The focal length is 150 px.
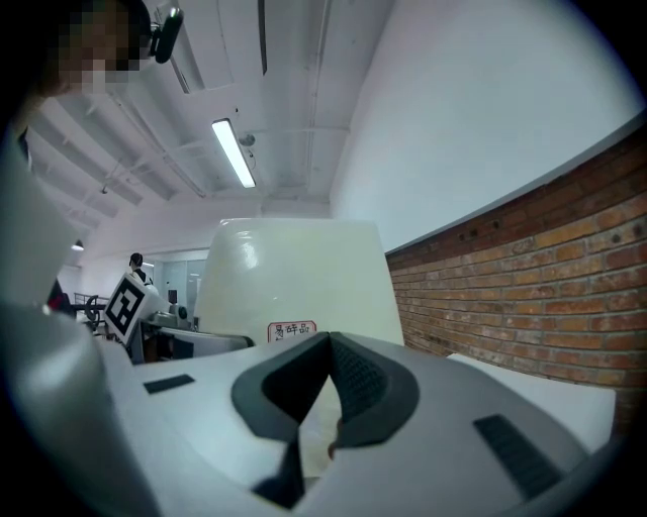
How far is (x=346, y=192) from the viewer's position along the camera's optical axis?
2050mm

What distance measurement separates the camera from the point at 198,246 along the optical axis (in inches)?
109.25

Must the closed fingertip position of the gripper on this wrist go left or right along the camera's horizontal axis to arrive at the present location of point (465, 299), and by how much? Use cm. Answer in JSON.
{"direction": "right", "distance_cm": 70.9}

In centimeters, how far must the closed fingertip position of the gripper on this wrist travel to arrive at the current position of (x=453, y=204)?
74.0

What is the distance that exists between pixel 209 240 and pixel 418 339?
3894mm

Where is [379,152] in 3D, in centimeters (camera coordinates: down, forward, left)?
(-83.7, 105.2, -42.0)

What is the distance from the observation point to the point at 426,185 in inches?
26.02

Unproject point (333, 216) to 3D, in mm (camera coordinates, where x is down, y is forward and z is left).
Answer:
(-830, 3099, -115)

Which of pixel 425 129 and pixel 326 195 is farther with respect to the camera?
pixel 326 195

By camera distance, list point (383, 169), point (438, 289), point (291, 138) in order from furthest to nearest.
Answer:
point (291, 138) → point (383, 169) → point (438, 289)

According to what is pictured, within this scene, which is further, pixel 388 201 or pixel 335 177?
pixel 335 177

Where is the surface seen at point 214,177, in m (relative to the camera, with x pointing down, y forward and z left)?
(-1.566, 2.389, 2.227)

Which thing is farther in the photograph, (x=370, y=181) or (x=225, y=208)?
(x=225, y=208)

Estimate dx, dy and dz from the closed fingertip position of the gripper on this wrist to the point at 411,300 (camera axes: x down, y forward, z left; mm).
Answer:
(286, 944, -653)

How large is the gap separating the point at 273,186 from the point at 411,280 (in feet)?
10.04

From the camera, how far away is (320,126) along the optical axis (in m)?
1.58

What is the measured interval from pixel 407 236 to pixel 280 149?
225.8 centimetres

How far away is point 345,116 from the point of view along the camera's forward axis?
144.9 cm

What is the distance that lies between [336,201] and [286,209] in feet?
3.84

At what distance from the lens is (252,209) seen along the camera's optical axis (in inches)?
121.78

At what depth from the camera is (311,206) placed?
329.1 centimetres

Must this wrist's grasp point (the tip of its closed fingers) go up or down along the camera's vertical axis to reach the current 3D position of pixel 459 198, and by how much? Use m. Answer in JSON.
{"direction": "up", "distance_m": 0.292}

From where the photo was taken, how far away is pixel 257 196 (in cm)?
315.7

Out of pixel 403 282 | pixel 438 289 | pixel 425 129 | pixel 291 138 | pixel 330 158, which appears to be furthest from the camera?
pixel 330 158

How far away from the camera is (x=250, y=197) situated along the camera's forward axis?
3.13m

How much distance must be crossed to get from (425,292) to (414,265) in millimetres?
208

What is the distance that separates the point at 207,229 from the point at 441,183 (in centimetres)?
396.4
